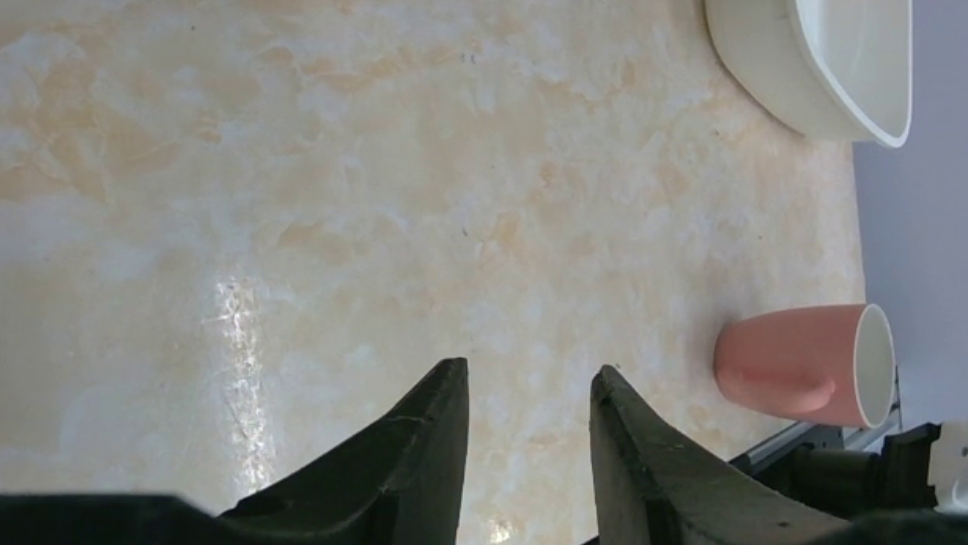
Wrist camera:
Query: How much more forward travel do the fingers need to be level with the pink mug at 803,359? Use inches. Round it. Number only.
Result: 7
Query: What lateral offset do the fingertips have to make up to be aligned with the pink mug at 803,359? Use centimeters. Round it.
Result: right by 18
